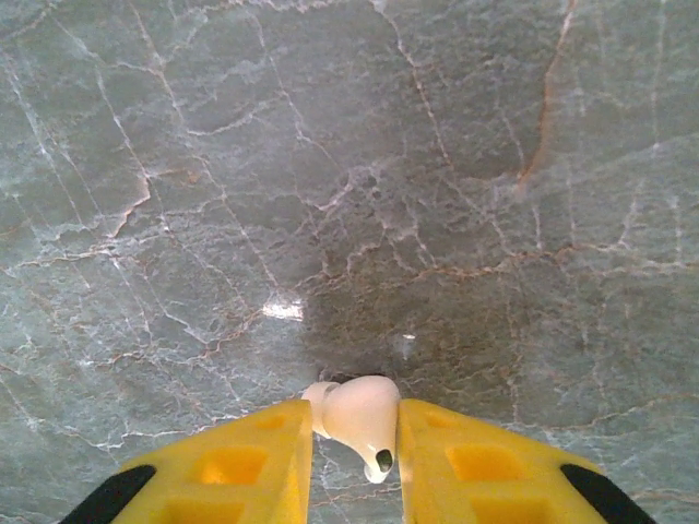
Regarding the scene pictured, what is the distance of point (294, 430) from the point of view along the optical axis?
0.246 feet

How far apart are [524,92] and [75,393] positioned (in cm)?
14.0

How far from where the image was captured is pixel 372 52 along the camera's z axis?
2.84 inches

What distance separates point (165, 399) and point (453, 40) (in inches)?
4.38

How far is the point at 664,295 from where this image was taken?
0.252 feet

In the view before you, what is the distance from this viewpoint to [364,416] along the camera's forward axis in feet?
0.296

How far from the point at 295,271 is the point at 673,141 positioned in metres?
0.071

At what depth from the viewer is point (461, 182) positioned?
0.253ft

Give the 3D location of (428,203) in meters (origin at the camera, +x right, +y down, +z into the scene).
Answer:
(0.014, -0.010, 0.080)

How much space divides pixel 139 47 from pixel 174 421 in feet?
0.312

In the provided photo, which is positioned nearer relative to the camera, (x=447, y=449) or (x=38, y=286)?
(x=447, y=449)

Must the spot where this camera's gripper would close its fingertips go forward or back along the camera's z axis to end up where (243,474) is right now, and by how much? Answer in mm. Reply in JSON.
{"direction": "back", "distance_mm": 21}

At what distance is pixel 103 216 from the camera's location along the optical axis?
0.098 m

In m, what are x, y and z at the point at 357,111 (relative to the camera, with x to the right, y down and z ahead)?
(0.001, -0.026, 0.077)

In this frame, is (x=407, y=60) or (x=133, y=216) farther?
(x=133, y=216)

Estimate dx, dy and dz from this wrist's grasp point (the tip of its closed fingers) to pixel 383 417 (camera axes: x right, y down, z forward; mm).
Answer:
(6, -1, -2)

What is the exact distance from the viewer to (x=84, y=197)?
0.317 feet

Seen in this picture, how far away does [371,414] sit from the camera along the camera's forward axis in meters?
0.090

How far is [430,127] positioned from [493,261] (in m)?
0.028

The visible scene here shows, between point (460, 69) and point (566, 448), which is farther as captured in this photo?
point (566, 448)

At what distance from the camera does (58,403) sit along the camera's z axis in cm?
12.8

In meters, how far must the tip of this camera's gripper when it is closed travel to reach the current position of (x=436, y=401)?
0.019

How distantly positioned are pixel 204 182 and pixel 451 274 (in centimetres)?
5.4

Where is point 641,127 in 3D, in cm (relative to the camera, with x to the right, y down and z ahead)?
(4.6, -2.1, 6.8)

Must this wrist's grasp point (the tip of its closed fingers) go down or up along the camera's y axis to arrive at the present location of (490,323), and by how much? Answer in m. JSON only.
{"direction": "up", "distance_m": 0.022}
